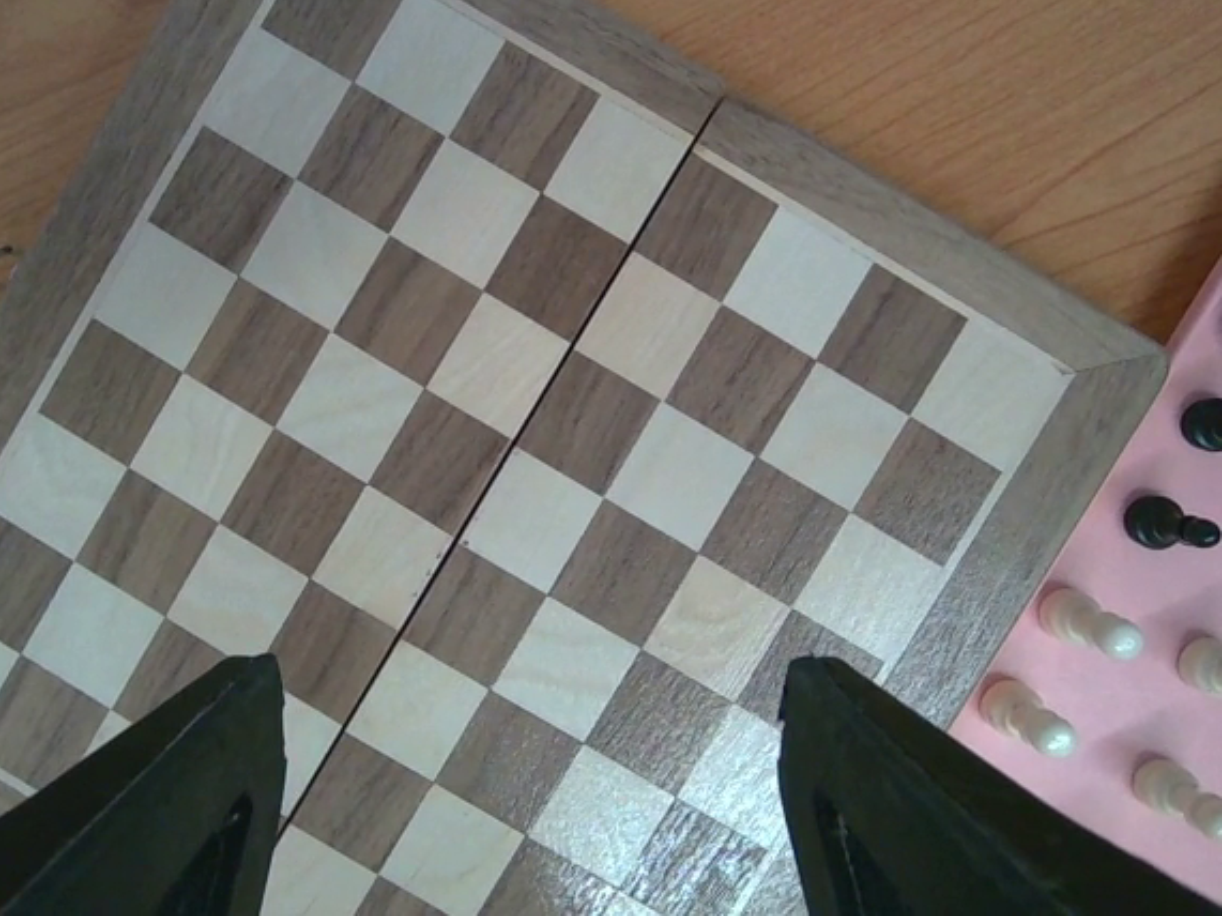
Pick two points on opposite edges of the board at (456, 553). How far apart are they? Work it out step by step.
Real size ≈ 24.5 cm
Endpoints: (274, 870), (720, 97)
Size in pixels = √((720 − 274)² + (870 − 97)²) = 892 px
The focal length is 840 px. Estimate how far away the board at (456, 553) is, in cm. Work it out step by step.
Distance from the camera = focal length × real size ÷ size in pixels = 840 × 24.5 ÷ 892 = 23.1 cm
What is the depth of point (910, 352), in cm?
22.5
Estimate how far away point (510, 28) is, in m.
0.225
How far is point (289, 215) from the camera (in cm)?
22.8
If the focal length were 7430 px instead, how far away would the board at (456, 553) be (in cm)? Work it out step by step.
Distance from the camera = focal length × real size ÷ size in pixels = 7430 × 24.5 ÷ 892 = 204.1 cm
